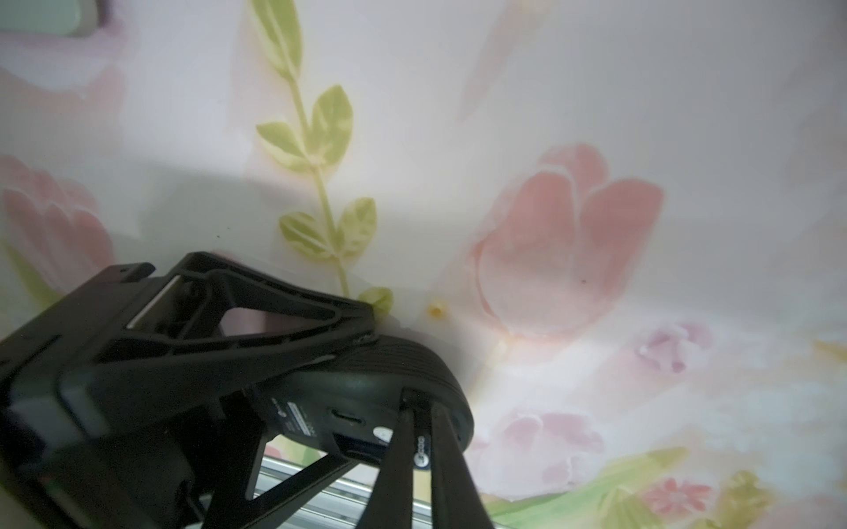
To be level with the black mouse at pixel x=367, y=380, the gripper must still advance 1.0 centimeters.
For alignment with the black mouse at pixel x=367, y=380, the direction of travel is left.
